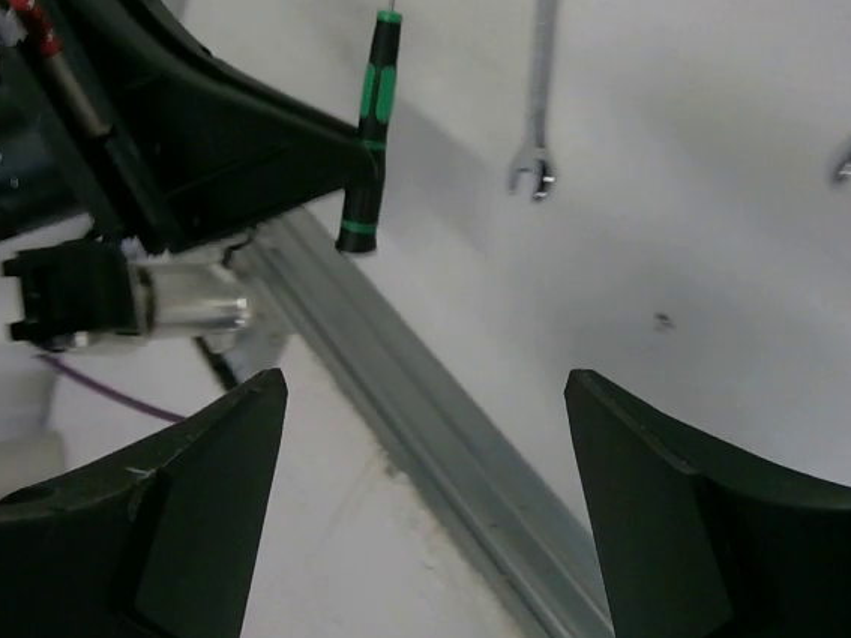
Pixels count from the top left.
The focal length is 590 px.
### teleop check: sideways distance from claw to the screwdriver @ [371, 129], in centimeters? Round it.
Left by 2 centimeters.

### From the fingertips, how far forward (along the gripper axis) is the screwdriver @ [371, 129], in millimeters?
About 118 millimeters.

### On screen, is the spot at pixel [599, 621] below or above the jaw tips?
Below.

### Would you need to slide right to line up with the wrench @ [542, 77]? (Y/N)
Y.

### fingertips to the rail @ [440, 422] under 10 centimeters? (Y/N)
N.

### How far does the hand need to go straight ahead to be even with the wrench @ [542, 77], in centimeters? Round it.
About 22 centimeters.

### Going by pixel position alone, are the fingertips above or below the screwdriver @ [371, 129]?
Below.

